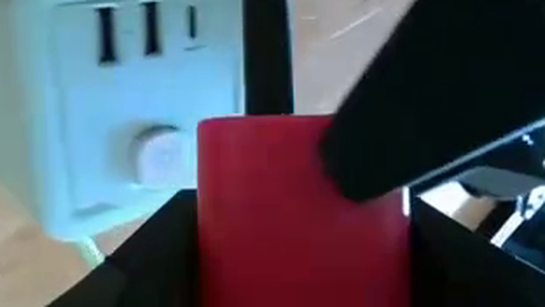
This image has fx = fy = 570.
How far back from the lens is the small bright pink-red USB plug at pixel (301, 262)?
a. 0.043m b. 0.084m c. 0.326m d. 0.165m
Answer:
b
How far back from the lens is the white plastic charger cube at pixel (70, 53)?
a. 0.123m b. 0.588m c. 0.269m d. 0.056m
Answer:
a
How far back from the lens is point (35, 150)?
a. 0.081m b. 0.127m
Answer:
b
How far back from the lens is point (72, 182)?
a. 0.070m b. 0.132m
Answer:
b
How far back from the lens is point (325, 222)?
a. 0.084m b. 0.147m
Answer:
a
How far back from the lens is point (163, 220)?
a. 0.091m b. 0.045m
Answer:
a
